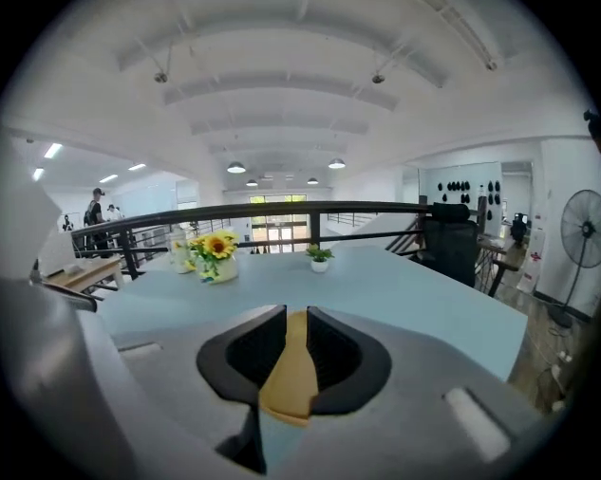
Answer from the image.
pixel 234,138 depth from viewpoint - 150 in.
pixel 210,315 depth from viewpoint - 11 in.
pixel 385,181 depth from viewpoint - 151 in.
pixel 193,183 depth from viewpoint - 166 in.
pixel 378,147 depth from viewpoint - 140 in.
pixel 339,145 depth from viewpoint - 179 in.
